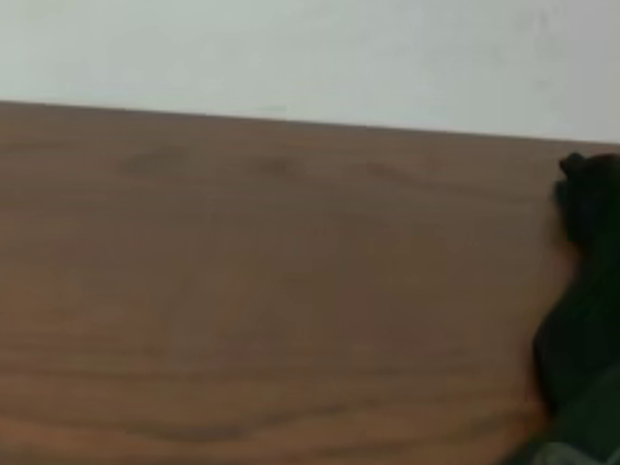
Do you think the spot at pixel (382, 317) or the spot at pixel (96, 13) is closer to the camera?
spot at pixel (382, 317)
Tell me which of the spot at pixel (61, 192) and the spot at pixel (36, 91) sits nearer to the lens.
spot at pixel (61, 192)
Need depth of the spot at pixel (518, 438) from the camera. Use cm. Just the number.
38
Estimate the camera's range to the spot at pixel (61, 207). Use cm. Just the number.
47
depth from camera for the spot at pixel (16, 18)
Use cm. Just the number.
55
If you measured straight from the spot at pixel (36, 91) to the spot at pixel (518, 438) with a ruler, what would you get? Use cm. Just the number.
40
